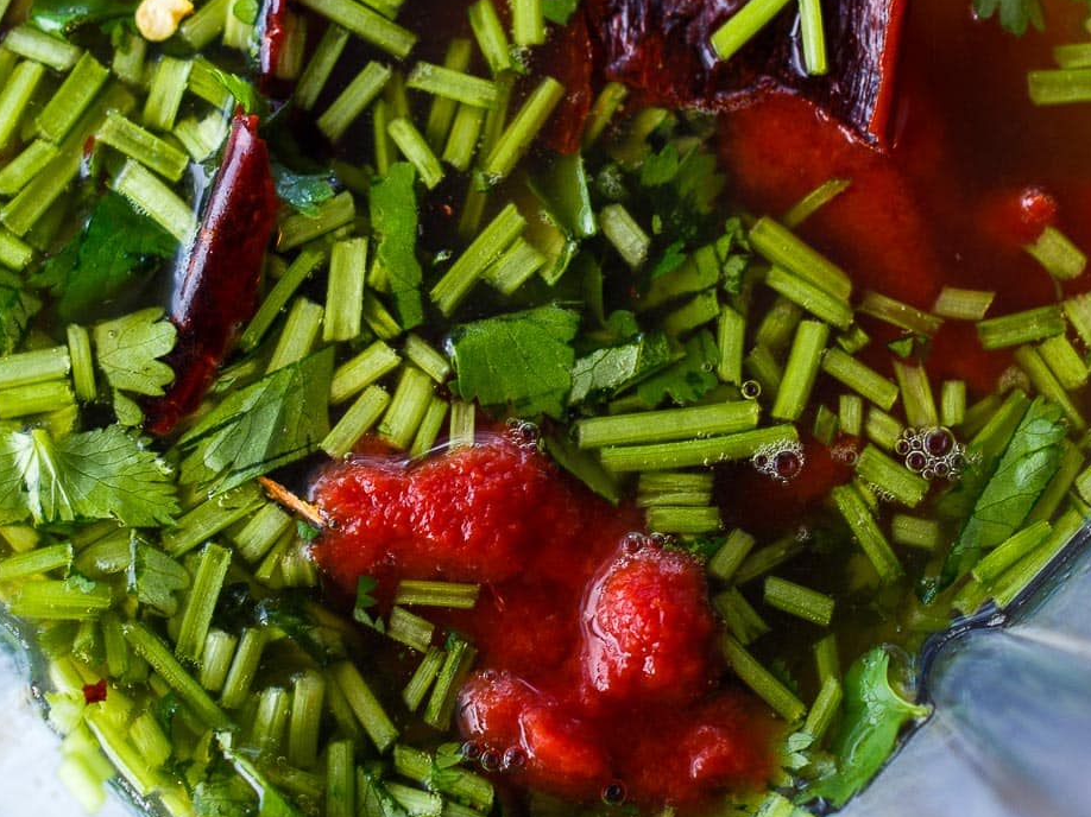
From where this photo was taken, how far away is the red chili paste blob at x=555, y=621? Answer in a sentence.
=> In camera coordinates, the red chili paste blob at x=555, y=621 has a depth of 16.0 cm.
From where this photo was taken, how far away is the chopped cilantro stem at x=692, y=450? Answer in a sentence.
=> In camera coordinates, the chopped cilantro stem at x=692, y=450 has a depth of 16.2 cm.
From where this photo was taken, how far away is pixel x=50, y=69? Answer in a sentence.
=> In camera coordinates, pixel x=50, y=69 has a depth of 16.6 cm.
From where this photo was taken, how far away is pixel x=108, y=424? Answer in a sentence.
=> In camera coordinates, pixel x=108, y=424 has a depth of 16.0 cm.
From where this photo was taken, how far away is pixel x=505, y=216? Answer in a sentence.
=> In camera coordinates, pixel x=505, y=216 has a depth of 16.4 cm.
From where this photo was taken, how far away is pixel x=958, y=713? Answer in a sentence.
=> In camera coordinates, pixel x=958, y=713 has a depth of 16.4 cm.
